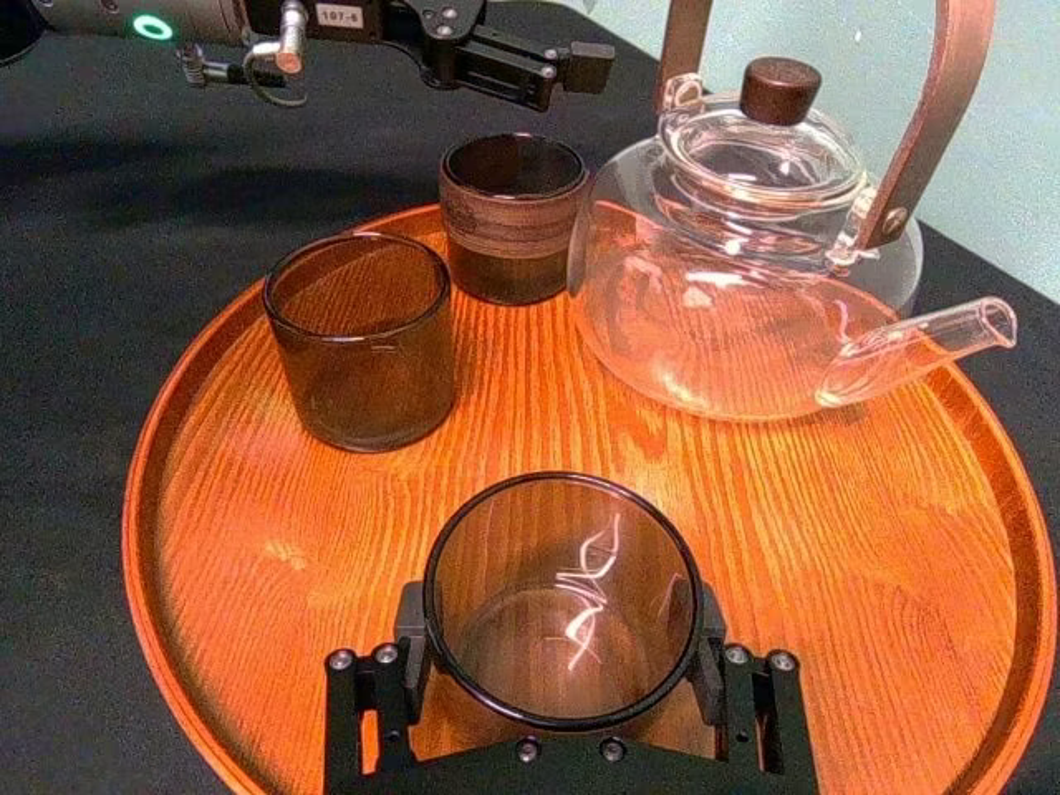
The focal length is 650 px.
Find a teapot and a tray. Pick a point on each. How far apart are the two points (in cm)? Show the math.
Teapot: at (746, 269), depth ≈ 23.2 cm
Tray: at (867, 539), depth ≈ 23.5 cm
Gap in the image plane ≈ 10.7 cm
Depth gap = 23.5 - 23.2 = 0.3 cm
Straight-line distance = √(gap in the image plane² + depth gap²) = √(10.7² + 0.3²) = 10.7 cm
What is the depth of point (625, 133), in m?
0.49
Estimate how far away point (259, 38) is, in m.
0.27
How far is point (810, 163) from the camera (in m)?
0.23
